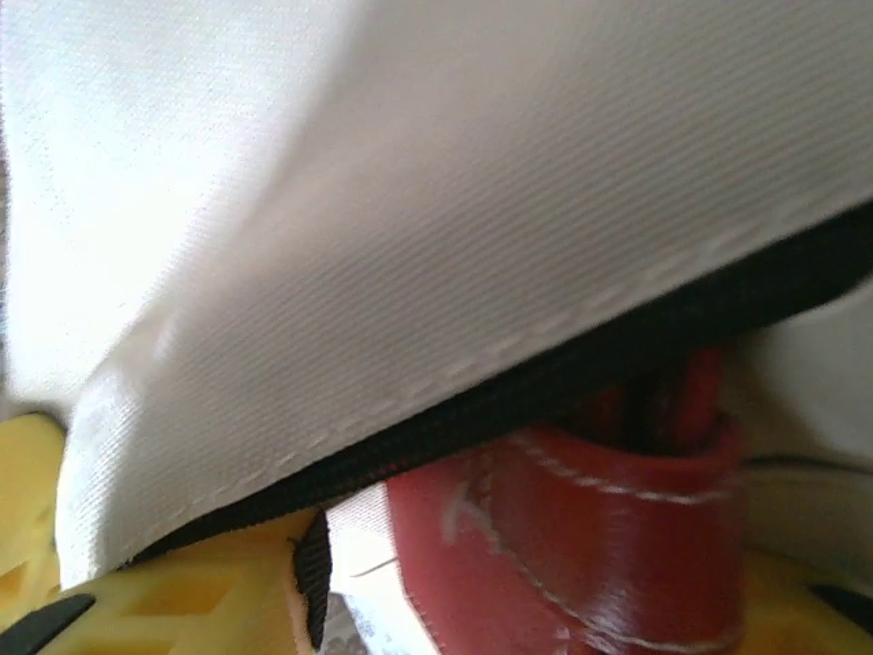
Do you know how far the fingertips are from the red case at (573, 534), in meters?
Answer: 0.038 meters.
